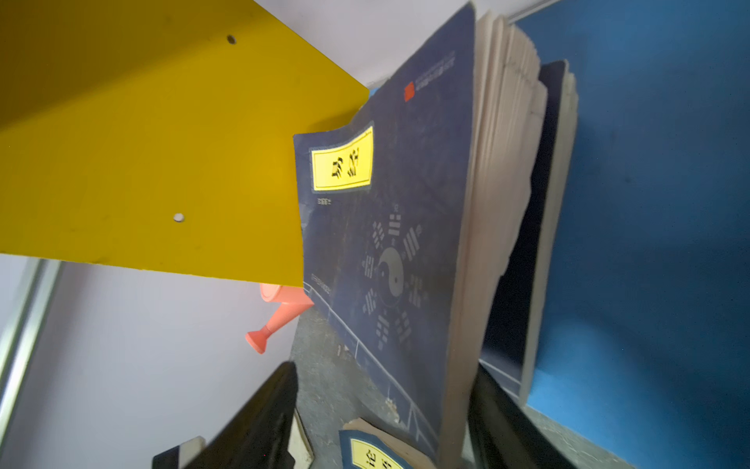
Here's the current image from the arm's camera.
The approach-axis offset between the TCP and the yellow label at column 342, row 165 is 4.3in.
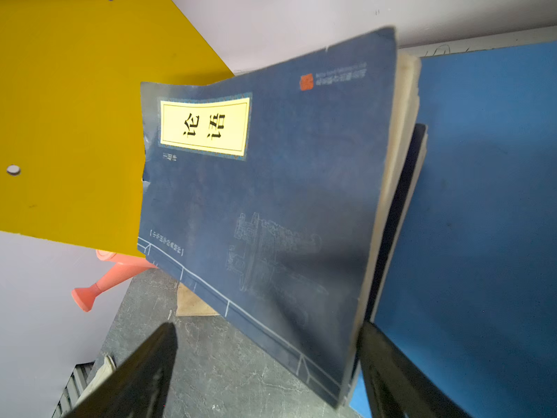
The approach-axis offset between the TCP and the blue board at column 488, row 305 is 0.4in.
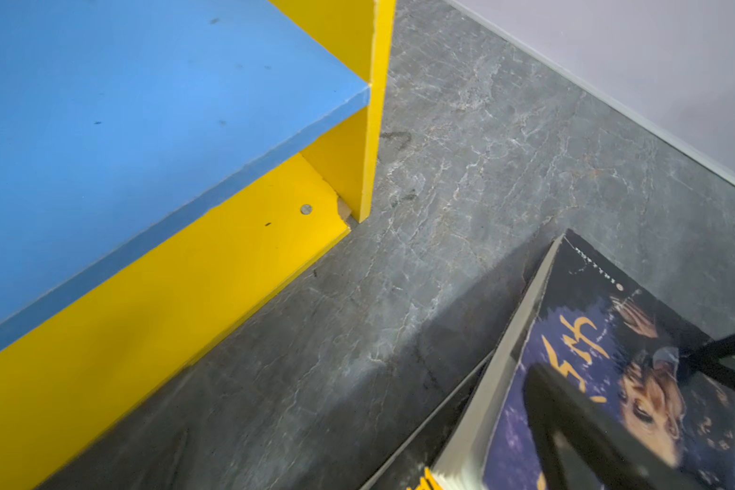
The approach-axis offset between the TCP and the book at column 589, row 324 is 3.6in.
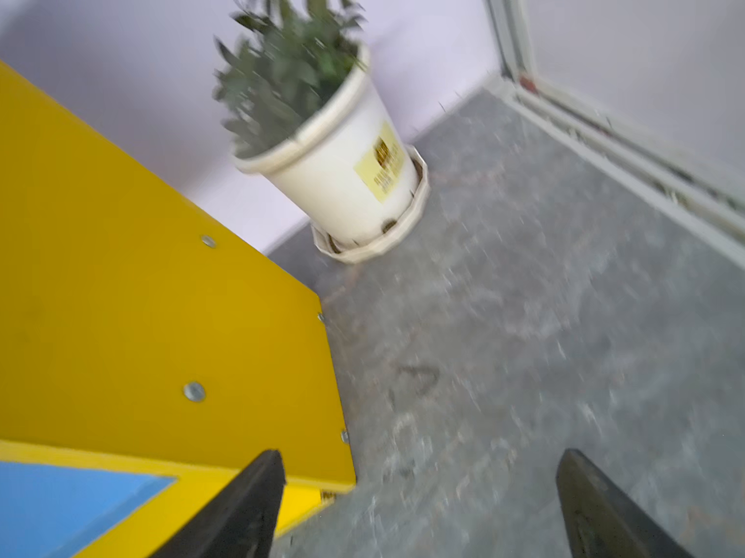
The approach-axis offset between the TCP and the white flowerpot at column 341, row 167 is 10.2in.
